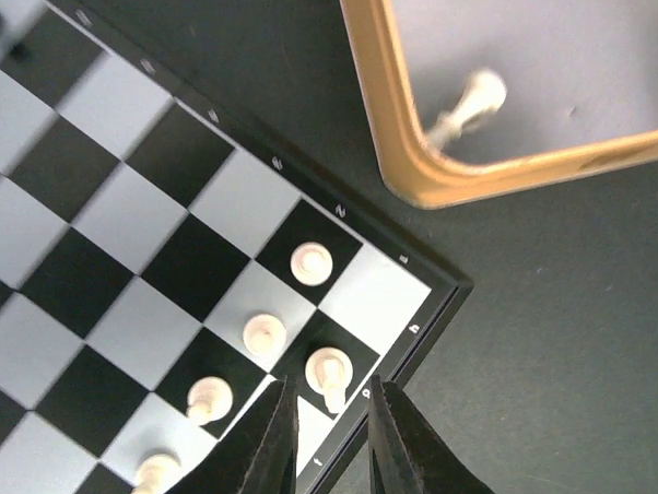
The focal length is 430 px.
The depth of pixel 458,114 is 0.179 m.
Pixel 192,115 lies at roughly 0.170 m from the camera.
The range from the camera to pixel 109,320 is 0.162 m.
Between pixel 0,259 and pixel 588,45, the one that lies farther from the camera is pixel 588,45.
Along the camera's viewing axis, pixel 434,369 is 0.184 m out.
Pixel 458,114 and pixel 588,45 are 0.079 m apart.
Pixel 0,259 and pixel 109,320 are 0.047 m apart.
